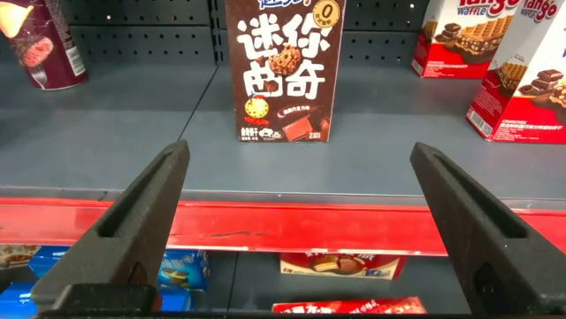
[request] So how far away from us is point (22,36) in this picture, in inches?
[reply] Approximately 13.8 inches
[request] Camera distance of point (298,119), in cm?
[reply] Approximately 27.3 centimeters
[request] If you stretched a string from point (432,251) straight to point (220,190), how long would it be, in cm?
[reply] Approximately 17.8 centimeters
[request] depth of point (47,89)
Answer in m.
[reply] Approximately 0.384 meters
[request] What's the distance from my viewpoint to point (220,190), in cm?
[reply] Approximately 23.4 centimeters
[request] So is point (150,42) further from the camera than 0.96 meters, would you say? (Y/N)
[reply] N
